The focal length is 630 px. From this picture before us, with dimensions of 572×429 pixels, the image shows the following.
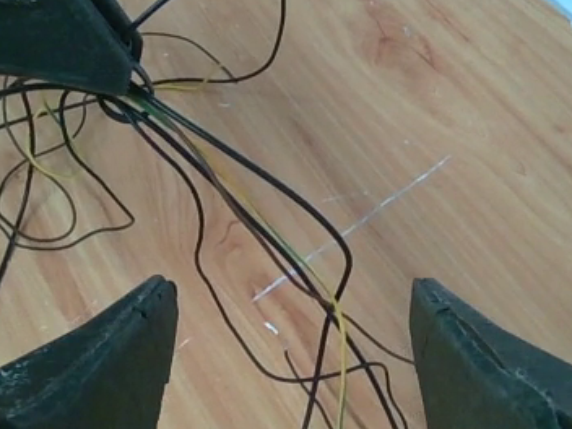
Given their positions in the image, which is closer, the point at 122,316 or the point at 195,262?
the point at 122,316

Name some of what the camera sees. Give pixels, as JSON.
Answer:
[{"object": "wires", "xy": [270, 231]}]

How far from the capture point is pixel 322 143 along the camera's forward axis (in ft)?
1.381

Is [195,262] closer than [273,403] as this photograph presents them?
No

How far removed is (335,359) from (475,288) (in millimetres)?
95

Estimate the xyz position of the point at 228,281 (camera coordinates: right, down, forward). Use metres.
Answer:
(-0.033, 0.038, 0.360)

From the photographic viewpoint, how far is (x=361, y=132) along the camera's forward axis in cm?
42.9

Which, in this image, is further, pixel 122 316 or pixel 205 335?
pixel 205 335

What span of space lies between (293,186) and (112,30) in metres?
0.211

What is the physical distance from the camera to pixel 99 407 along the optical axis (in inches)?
3.66

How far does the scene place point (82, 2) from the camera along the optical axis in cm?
18.7

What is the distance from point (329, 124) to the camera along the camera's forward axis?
0.431m

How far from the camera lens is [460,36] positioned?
0.490m

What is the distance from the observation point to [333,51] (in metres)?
0.471

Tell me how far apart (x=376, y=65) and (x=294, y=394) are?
253mm

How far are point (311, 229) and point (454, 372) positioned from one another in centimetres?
27.5

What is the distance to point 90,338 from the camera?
10.4 centimetres

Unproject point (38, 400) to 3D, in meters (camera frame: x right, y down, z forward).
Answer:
(-0.030, 0.023, 0.078)
